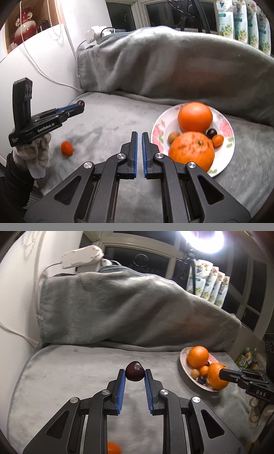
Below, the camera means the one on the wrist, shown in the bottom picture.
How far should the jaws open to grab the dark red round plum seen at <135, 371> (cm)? 2.2
